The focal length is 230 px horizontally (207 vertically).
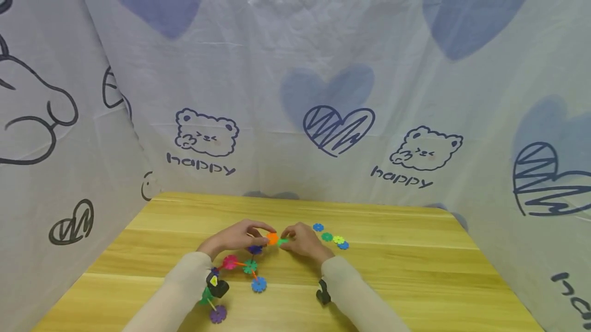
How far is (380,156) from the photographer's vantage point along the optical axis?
685mm

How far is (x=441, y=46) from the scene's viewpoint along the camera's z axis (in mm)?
496

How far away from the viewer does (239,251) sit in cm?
57.5

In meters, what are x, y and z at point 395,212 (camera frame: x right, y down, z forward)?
(0.327, 0.172, 0.771)

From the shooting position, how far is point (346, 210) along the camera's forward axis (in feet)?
2.526

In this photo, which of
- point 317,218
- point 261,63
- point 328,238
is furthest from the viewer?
point 317,218

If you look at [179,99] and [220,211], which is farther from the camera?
[220,211]

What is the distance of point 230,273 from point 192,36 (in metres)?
0.600

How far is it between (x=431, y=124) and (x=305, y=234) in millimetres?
461

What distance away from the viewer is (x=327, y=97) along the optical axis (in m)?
0.567

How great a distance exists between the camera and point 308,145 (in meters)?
0.657

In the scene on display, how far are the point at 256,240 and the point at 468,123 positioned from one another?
629 mm

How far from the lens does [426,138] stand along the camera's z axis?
0.640 metres

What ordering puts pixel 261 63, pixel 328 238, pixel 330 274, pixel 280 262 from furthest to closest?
pixel 328 238 > pixel 280 262 > pixel 261 63 > pixel 330 274

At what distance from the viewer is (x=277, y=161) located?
700 mm

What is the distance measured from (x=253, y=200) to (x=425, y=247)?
0.543 m

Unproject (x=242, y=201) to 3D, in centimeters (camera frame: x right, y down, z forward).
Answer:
(-18.5, 13.2, 77.8)

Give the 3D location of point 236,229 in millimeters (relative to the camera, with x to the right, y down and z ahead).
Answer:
(-130, 151, 500)

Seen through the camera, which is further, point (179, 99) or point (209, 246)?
point (179, 99)

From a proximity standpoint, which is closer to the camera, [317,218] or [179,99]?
[179,99]

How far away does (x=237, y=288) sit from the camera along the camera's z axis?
0.521m

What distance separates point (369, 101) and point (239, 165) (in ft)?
1.382

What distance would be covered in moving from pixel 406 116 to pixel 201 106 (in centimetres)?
53.2
